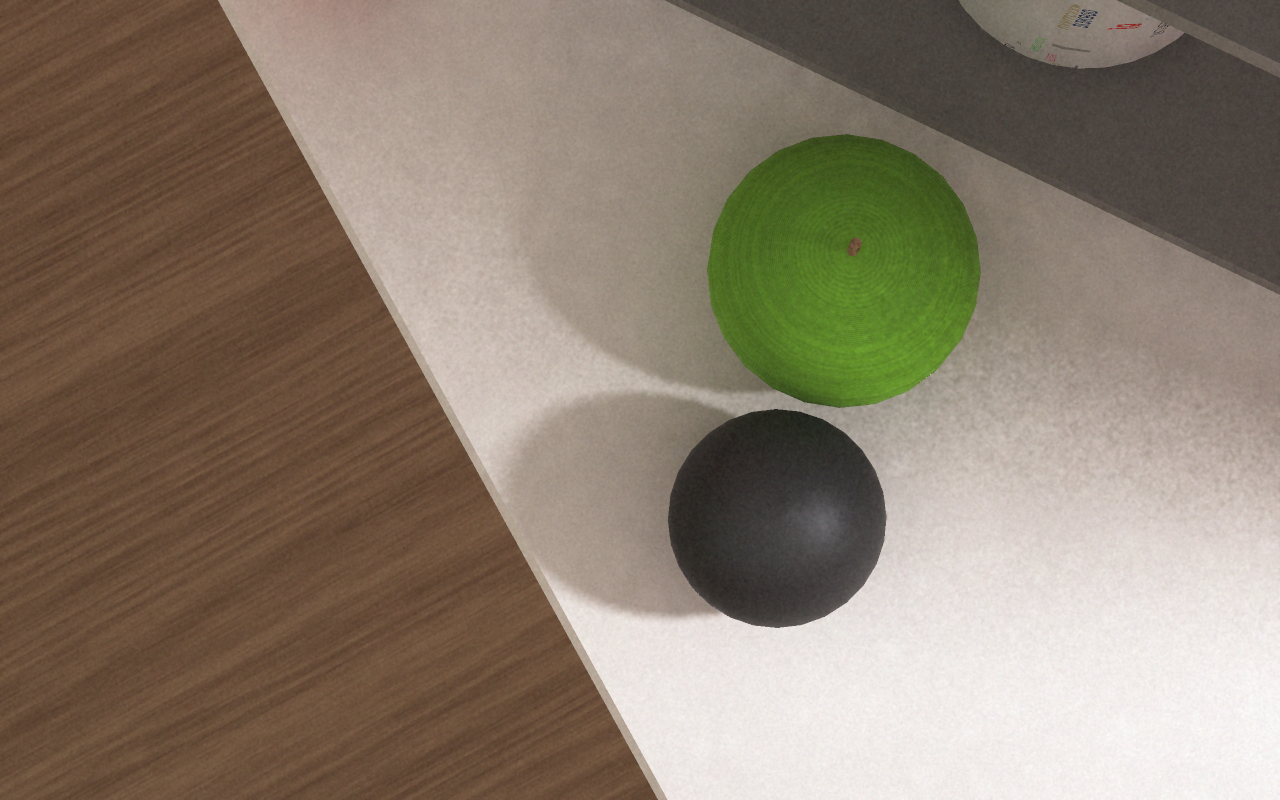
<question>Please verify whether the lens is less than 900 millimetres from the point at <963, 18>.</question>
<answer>yes</answer>
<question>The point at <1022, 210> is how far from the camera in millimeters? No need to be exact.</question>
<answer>694 millimetres</answer>
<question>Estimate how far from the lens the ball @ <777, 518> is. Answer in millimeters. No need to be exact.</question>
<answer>635 millimetres</answer>
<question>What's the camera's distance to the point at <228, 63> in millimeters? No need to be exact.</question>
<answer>1471 millimetres</answer>
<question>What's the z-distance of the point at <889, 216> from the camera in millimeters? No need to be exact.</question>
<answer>637 millimetres</answer>
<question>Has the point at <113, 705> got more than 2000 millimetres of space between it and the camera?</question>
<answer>no</answer>
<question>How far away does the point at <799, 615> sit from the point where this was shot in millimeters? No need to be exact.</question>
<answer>648 millimetres</answer>
